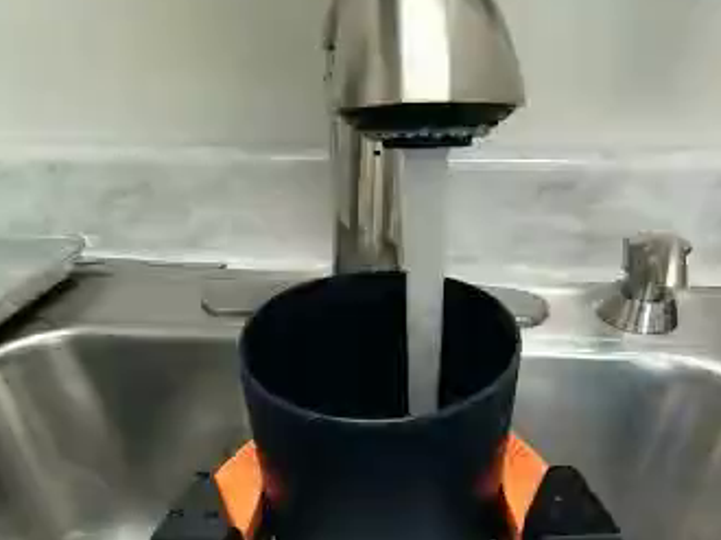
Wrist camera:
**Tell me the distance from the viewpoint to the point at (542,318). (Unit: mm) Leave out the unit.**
370

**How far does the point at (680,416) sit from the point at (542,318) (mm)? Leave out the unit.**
110

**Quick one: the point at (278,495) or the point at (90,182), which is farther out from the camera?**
point at (90,182)

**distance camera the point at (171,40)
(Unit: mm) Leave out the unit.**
451

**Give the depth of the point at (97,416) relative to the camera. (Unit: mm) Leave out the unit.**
402

